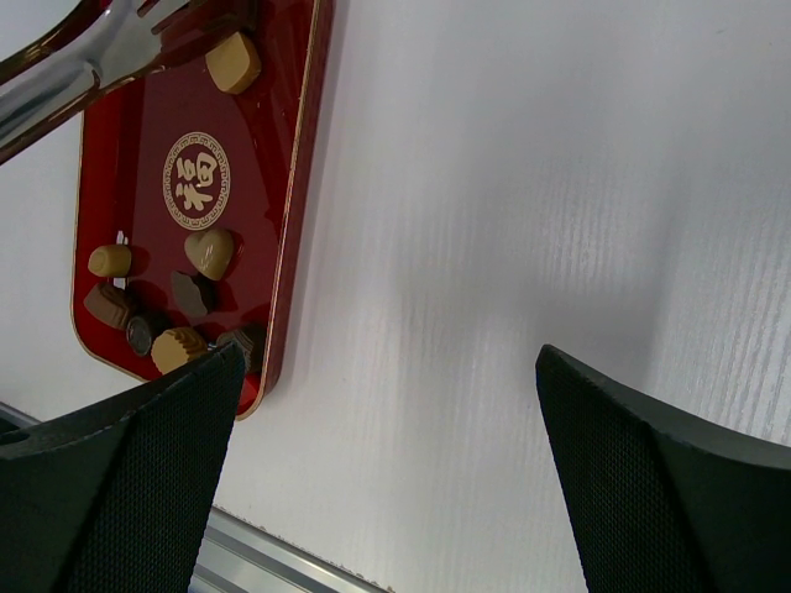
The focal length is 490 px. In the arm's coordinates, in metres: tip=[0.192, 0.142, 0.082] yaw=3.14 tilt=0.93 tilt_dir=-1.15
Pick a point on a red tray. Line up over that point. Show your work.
Red tray: pixel (256, 135)
Where the gripper would land: (466, 330)
Offset right in the image ≈ -0.115 m
Offset up in the image ≈ 0.096 m
Image right, in the arm's axes = (cos(yaw), sin(yaw)) = (cos(3.14), sin(3.14)) = (-1.000, 0.002)
Image up, in the arm's axes = (-sin(yaw), cos(yaw)) = (-0.002, -1.000)
Move = offset right × image right + offset up × image up = -0.115 × (-1.000, 0.002) + 0.096 × (-0.002, -1.000) = (0.115, -0.096) m
Goal = tip + move = (0.192, 0.142) + (0.115, -0.096) = (0.307, 0.046) m
Length of the move = √(0.115² + (-0.096)²) = 0.150 m
Lined up before the move (within 0.02 m)? 0.150 ≥ 0.02, so no
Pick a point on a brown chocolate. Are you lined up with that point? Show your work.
Brown chocolate: pixel (108, 303)
Where the gripper would land: (466, 330)
Offset right in the image ≈ -0.223 m
Offset up in the image ≈ 0.005 m
Image right, in the arm's axes = (cos(yaw), sin(yaw)) = (cos(3.14), sin(3.14)) = (-1.000, 0.002)
Image up, in the arm's axes = (-sin(yaw), cos(yaw)) = (-0.002, -1.000)
Move = offset right × image right + offset up × image up = -0.223 × (-1.000, 0.002) + 0.005 × (-0.002, -1.000) = (0.223, -0.005) m
Goal = tip + move = (0.192, 0.142) + (0.223, -0.005) = (0.415, 0.137) m
Length of the move = √(0.223² + (-0.005)²) = 0.223 m
Lined up (within 0.02 m)? 0.223 ≥ 0.02, so no
